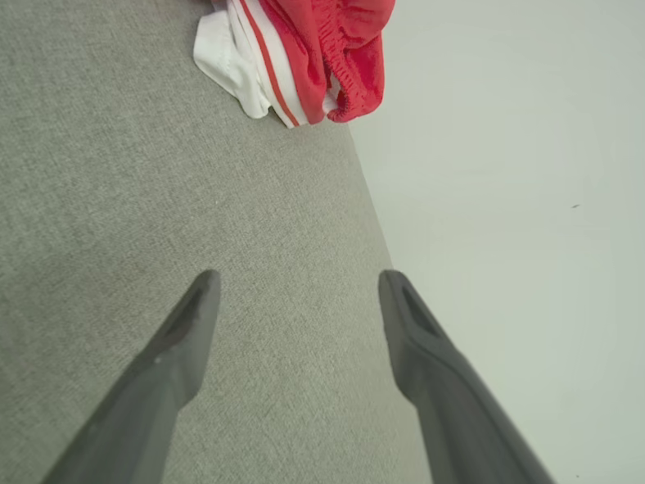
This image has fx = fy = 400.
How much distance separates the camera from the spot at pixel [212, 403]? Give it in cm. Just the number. 15.8
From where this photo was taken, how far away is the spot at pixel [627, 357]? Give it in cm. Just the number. 63.1
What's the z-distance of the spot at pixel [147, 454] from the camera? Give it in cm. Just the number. 6.5
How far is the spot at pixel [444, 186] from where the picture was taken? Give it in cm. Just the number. 59.1
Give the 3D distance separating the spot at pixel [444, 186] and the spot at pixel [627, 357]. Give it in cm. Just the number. 39.1
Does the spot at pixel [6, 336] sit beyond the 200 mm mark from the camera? no
